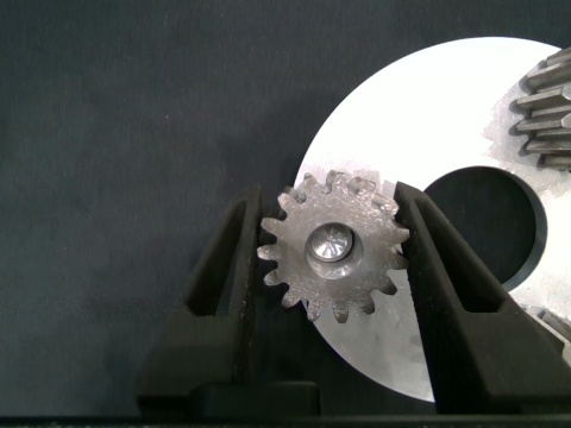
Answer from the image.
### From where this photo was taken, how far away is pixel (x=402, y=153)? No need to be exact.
0.14 meters.

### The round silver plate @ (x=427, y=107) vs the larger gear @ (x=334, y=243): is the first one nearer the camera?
Nope.

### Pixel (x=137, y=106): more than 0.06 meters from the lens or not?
Yep.

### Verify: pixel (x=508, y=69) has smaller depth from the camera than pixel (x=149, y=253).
Yep.

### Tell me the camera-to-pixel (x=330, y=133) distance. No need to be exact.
0.14 meters.

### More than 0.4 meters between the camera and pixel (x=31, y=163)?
Nope.

